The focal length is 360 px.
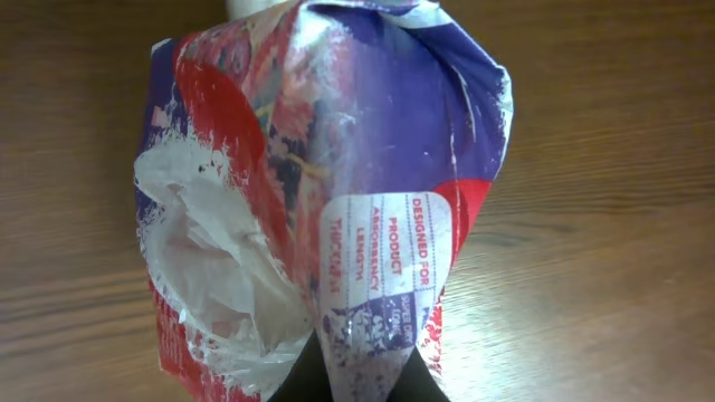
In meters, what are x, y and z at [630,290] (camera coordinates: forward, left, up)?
(0.297, -0.229, -0.076)

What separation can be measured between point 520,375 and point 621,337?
102 mm

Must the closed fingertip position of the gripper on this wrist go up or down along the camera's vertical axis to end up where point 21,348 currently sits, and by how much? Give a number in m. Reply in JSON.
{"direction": "down", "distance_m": 0.043}

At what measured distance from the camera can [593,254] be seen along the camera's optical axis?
0.923ft

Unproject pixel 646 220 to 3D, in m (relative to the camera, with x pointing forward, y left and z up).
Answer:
(0.292, -0.238, -0.017)

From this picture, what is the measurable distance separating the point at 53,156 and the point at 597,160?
1.138 feet

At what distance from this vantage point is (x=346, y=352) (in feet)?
0.220

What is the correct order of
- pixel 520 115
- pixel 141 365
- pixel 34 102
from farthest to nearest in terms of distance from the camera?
1. pixel 520 115
2. pixel 141 365
3. pixel 34 102

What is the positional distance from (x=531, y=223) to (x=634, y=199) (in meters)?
0.099

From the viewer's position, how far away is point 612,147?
0.899 ft

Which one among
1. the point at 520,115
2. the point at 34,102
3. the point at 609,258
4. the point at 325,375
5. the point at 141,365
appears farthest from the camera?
the point at 609,258

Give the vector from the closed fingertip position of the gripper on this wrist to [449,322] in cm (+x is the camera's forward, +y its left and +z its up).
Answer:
(15.8, -6.7, -5.1)

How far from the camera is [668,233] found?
0.300 metres

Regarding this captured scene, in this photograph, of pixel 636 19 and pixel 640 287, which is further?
pixel 640 287

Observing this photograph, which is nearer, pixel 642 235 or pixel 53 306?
pixel 53 306

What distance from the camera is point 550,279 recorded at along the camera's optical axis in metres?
0.273

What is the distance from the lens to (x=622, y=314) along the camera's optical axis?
298 mm

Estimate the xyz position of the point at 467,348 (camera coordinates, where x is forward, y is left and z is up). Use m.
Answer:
(0.260, -0.082, -0.108)

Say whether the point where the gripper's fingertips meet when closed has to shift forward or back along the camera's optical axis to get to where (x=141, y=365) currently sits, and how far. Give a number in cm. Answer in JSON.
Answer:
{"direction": "forward", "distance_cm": 10.8}

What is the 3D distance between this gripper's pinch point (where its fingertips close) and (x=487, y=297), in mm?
194

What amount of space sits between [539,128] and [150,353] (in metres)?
0.286

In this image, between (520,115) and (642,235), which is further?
(642,235)

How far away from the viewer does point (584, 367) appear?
0.294 m

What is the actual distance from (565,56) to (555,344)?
21.7 centimetres

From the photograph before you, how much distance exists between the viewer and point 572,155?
26.5cm

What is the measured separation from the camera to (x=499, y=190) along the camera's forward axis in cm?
25.1

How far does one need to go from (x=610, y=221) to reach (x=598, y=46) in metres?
0.133
